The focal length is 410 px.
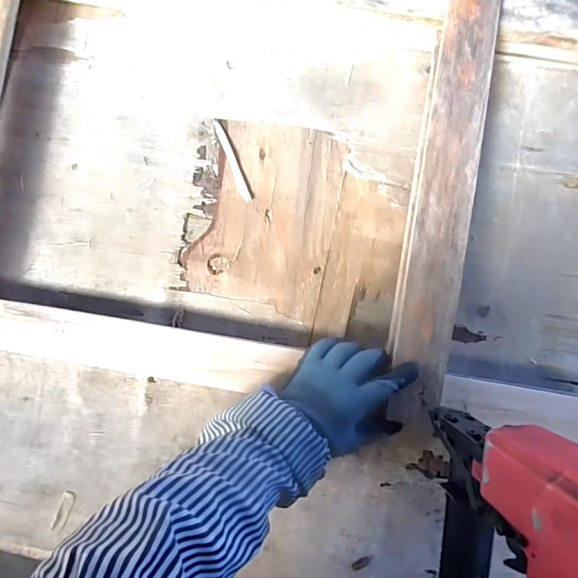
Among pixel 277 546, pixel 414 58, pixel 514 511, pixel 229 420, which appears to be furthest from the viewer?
pixel 414 58

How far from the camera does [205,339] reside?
0.498 meters

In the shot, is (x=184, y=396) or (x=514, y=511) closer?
(x=514, y=511)

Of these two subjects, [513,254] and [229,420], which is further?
[513,254]

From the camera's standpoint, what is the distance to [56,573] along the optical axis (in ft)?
0.707

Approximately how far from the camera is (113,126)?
54.2 centimetres

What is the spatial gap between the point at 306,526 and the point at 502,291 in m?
0.376

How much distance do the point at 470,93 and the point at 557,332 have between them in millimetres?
307

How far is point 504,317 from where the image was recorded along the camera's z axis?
51.1 centimetres

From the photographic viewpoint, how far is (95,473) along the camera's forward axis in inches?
20.12

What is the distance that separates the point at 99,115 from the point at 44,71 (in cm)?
9.7

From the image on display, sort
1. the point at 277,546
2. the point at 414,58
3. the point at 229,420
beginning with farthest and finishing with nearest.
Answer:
the point at 414,58 > the point at 277,546 > the point at 229,420

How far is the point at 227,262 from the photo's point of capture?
1.731 feet

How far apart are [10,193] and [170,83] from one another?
255mm

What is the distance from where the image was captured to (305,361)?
45.3 cm

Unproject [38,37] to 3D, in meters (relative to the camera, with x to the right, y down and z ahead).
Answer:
(-0.337, -0.338, 0.554)

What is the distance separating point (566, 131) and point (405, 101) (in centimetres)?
20.8

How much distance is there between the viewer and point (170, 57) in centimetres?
55.2

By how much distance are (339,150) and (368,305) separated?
20.5cm

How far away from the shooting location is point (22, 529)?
0.507 meters

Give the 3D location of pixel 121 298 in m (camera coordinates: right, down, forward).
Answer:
(-0.214, 0.013, 0.527)

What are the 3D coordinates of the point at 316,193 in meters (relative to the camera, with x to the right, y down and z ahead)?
(0.035, -0.123, 0.533)
